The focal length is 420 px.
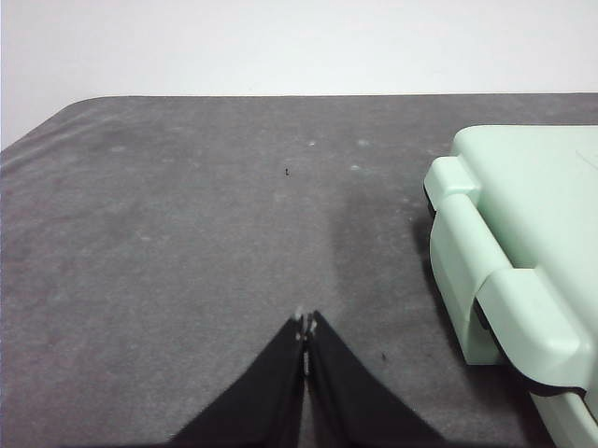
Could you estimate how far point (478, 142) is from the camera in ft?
0.986

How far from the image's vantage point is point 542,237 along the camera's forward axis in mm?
209

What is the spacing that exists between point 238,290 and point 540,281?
0.192m

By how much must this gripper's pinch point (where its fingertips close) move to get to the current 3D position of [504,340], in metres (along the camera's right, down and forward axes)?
(0.085, 0.021, 0.062)

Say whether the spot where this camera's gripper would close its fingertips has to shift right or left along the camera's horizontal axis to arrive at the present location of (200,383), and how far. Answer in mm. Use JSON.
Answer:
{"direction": "left", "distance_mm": 61}

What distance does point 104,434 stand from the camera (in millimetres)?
217

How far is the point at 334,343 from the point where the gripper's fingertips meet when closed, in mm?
25

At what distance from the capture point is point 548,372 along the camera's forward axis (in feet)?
0.555

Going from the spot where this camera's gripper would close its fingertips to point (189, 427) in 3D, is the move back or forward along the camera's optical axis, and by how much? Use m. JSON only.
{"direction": "back", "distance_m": 0.052}

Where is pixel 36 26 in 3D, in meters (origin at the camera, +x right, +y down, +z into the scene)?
(-0.397, -0.293, 0.625)

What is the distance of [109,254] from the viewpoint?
34.1 centimetres

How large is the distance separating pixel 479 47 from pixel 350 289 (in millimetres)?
530

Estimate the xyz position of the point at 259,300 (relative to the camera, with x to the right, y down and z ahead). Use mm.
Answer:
(-33, 53, 297)

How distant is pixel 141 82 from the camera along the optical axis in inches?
26.45

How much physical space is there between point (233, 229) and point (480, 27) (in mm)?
519

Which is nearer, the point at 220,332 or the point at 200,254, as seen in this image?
the point at 220,332

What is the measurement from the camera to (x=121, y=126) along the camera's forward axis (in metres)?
0.579

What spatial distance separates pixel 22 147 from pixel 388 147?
44.6cm

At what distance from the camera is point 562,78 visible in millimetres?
684

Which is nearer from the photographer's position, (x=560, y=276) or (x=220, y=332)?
(x=560, y=276)

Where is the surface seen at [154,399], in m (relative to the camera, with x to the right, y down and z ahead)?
(-0.083, 0.096, 0.234)

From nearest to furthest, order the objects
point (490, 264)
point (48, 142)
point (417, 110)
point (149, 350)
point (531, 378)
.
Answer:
point (531, 378), point (490, 264), point (149, 350), point (48, 142), point (417, 110)

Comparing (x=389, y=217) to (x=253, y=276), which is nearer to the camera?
(x=253, y=276)

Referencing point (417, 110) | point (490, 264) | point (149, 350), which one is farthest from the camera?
point (417, 110)

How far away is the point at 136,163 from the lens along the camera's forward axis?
480mm

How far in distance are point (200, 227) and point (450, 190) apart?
21.3cm

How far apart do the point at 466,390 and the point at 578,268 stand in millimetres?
93
